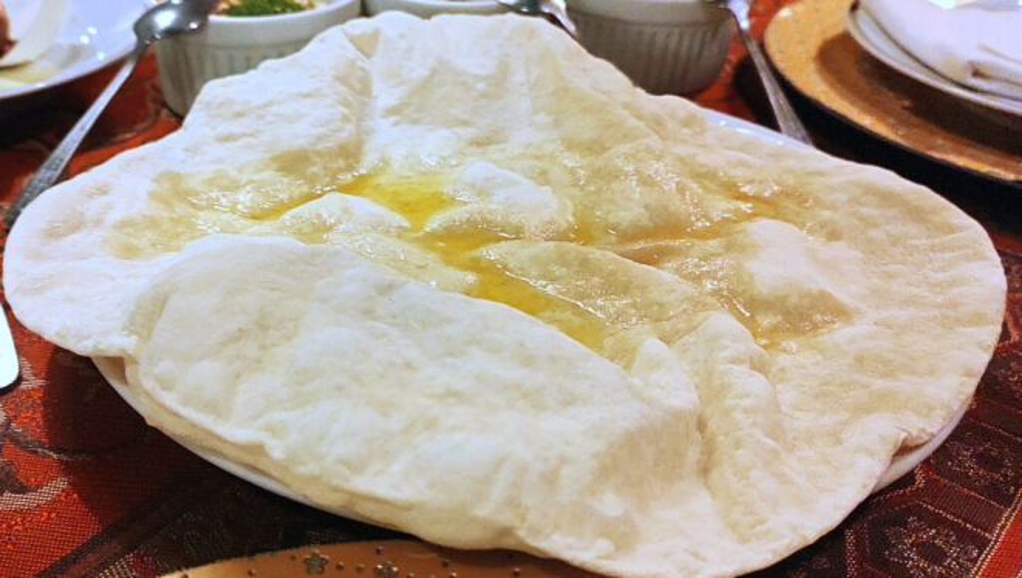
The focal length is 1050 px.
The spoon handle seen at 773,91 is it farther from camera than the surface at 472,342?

Yes

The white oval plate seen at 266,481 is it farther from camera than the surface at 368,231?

No

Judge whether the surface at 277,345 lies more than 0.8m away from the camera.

No

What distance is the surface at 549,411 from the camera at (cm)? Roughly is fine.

About 31cm

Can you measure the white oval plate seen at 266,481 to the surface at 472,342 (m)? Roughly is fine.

About 0.07m

